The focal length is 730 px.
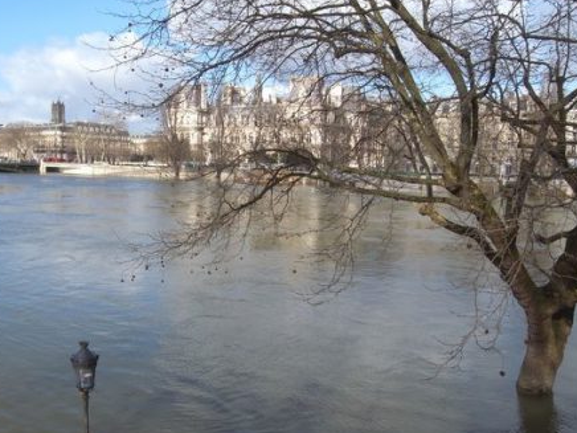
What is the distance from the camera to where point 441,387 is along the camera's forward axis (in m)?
9.64

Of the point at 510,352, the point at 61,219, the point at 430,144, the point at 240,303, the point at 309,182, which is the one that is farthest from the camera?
the point at 61,219

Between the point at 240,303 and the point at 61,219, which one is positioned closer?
the point at 240,303

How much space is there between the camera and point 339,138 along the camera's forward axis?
25.7ft

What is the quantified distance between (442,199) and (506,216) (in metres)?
0.72

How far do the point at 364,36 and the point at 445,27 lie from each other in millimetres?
1518

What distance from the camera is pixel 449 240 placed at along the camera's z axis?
2749cm

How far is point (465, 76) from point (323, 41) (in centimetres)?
178

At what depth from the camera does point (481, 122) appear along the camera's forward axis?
27.9 ft

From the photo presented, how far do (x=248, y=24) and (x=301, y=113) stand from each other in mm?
1177

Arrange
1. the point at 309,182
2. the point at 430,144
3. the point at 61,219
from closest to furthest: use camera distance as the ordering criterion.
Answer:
1. the point at 430,144
2. the point at 309,182
3. the point at 61,219

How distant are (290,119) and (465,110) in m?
1.77

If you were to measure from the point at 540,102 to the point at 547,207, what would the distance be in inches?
67.3

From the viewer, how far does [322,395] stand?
30.0 feet

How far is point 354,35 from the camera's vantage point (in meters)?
7.21

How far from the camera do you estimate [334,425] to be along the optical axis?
8229 millimetres

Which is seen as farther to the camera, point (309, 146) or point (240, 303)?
point (240, 303)

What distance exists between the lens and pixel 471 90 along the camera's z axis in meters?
7.09

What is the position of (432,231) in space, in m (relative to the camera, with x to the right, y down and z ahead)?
(6.10, 0.62, 31.32)

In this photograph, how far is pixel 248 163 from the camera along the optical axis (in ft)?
25.6

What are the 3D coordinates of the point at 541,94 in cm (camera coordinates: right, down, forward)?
(310, -149, 911)

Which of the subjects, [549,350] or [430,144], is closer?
[430,144]

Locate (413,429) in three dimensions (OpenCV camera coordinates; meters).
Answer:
(1.41, 2.40, 8.22)
